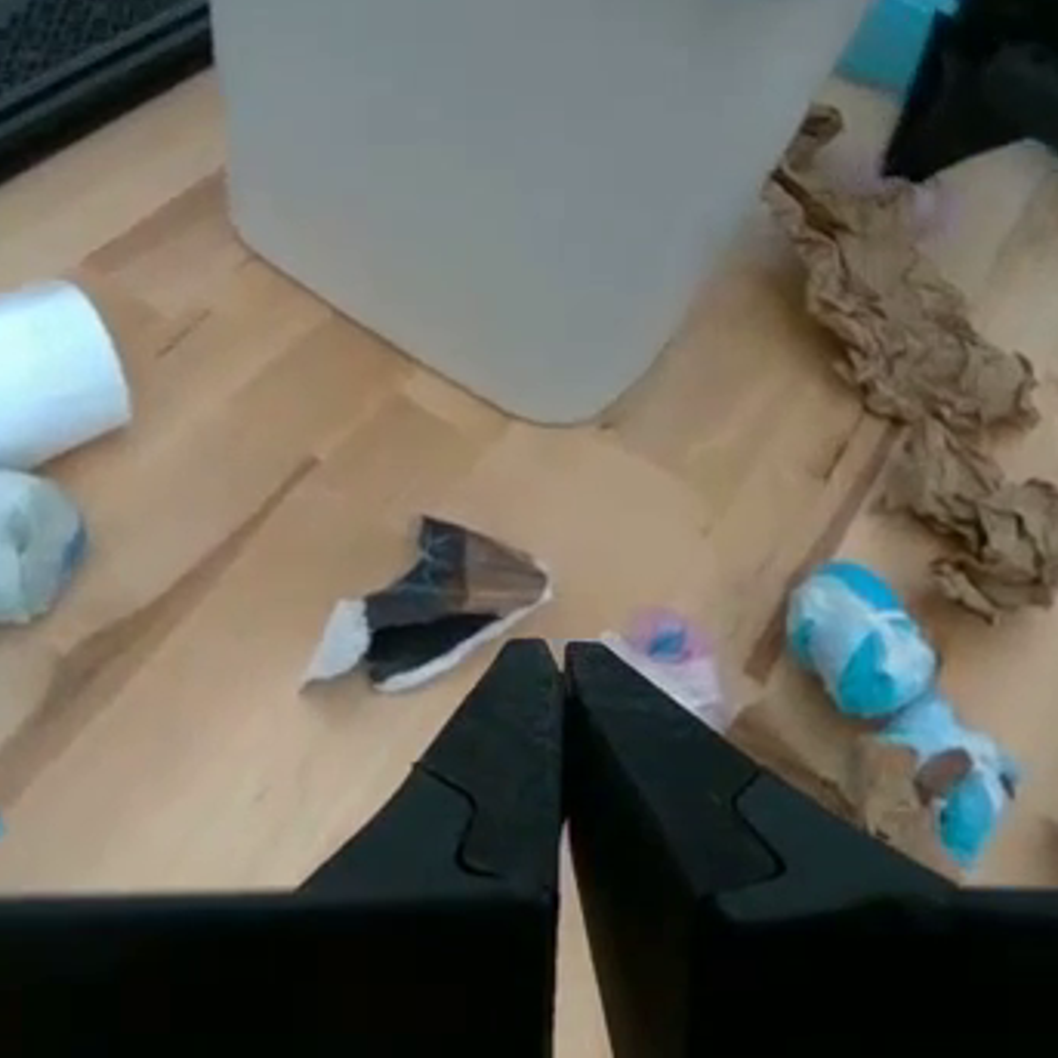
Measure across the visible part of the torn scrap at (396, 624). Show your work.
Physical span ≈ 7.3 cm
Edges: (319, 681), (503, 547)
Span in pixels = √((503 − 319)² + (681 − 547)²) = 228 px
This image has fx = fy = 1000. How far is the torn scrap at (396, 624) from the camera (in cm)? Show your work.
Distance = focal length × physical span / span in pixels = 1000 × 7.3 / 228 = 32.0 cm
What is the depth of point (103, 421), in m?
0.340
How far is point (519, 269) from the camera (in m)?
0.332
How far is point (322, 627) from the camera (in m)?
0.333
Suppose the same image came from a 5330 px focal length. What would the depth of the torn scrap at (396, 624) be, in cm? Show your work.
Distance = focal length × physical span / span in pixels = 5330 × 7.3 / 228 = 170.7 cm
